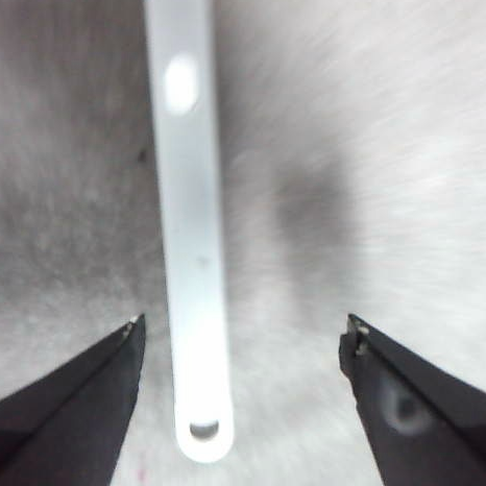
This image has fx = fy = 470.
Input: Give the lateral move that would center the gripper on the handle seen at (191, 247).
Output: left 1.7 centimeters
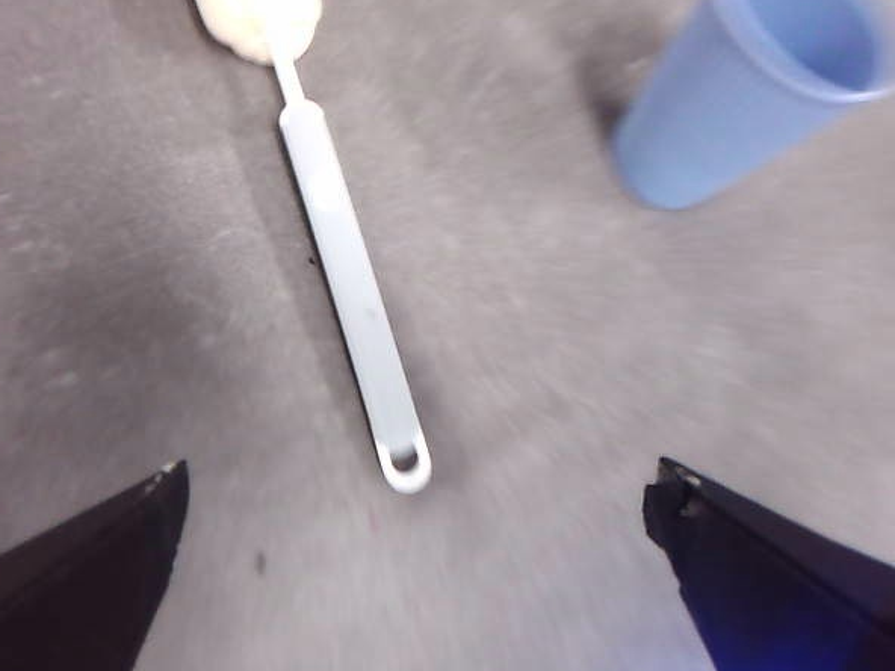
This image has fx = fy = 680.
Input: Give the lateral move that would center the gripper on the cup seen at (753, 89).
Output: right 12.9 centimeters
